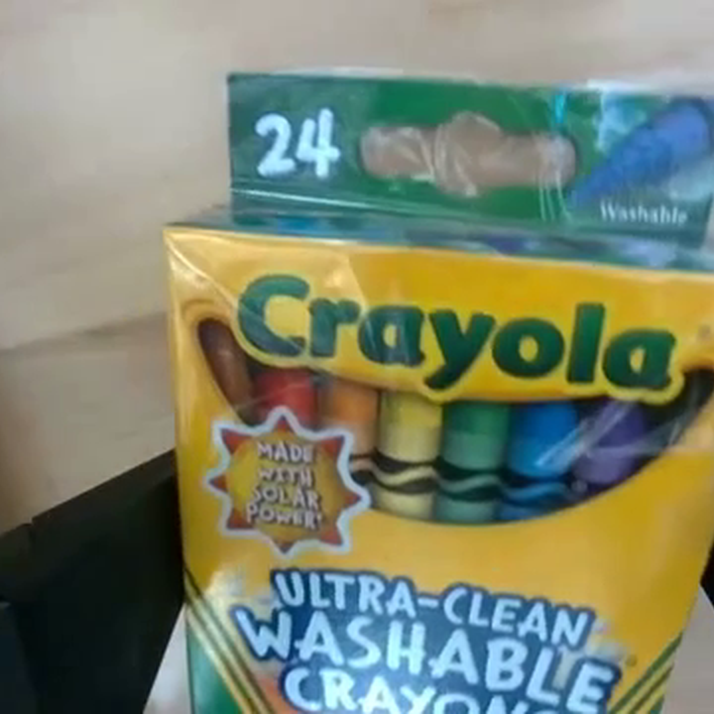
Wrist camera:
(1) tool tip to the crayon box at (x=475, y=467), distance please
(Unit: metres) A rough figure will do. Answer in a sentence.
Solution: The crayon box at (x=475, y=467) sits 0.04 metres from the gripper's fingertips.
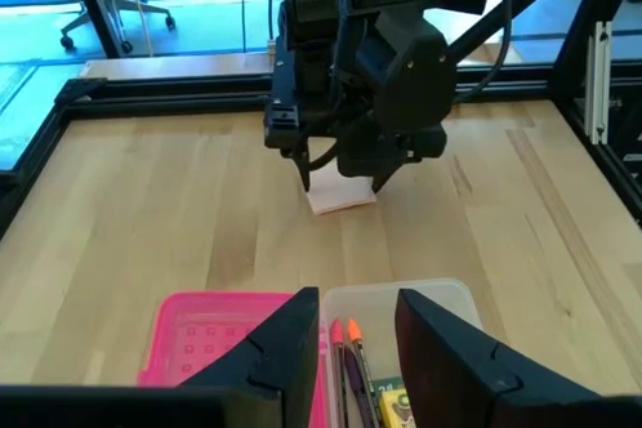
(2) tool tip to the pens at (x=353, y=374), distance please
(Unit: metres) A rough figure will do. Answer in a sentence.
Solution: The pens at (x=353, y=374) sits 0.26 metres from the gripper's fingertips.
